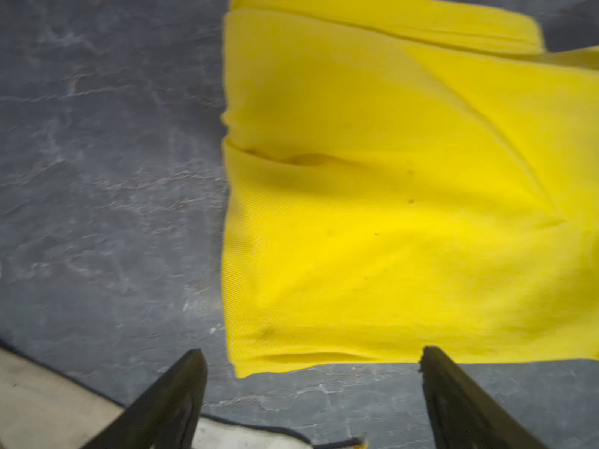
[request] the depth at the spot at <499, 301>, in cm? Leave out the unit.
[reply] 20.9
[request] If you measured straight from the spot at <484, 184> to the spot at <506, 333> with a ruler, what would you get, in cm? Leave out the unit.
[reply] 14.1
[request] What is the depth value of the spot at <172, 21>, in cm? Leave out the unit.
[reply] 17.3
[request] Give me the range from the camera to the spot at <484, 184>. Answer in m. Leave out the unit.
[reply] 0.172
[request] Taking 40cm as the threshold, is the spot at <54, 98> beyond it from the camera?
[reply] nope
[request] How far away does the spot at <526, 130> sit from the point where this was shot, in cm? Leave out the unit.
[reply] 16.7
